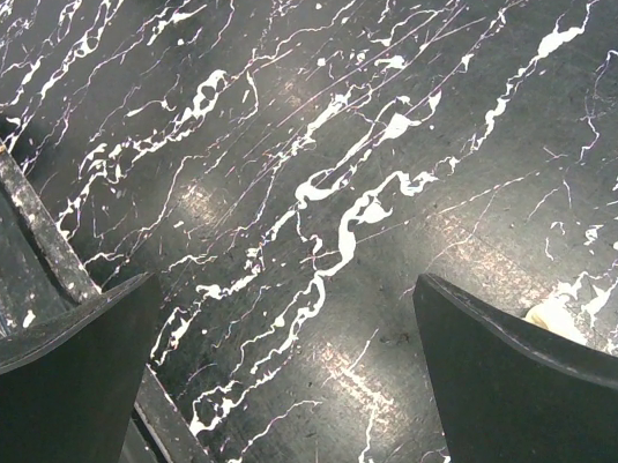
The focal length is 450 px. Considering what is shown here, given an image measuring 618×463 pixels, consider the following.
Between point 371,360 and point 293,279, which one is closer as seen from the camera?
point 371,360

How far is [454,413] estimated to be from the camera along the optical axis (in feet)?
0.39

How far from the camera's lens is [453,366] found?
0.12 metres

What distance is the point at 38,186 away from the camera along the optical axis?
0.41m

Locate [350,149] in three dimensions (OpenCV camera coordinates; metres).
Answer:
(0.029, -0.058, 0.319)

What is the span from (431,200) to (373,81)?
97mm

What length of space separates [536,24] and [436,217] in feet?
0.46

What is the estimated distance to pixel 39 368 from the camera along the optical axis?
7.7 centimetres

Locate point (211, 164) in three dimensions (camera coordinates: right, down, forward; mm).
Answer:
(-77, -53, 354)

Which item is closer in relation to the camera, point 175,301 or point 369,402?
point 369,402

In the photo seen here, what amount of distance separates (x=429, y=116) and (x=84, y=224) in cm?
29.6

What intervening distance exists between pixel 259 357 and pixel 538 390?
0.25 meters

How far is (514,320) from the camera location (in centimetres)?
10.4

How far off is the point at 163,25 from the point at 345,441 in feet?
1.21

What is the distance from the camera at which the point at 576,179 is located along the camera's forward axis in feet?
0.89

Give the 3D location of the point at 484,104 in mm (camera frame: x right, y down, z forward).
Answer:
(113, -82, 295)

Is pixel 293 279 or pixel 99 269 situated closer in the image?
pixel 293 279

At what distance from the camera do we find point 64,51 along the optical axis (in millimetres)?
436

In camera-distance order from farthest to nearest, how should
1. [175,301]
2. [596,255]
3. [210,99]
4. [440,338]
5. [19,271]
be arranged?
[19,271]
[210,99]
[175,301]
[596,255]
[440,338]

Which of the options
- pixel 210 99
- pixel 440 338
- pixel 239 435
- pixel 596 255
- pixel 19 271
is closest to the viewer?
pixel 440 338

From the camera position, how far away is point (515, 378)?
86mm

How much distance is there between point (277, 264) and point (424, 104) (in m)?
0.15

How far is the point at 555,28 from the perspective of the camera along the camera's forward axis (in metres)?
0.29
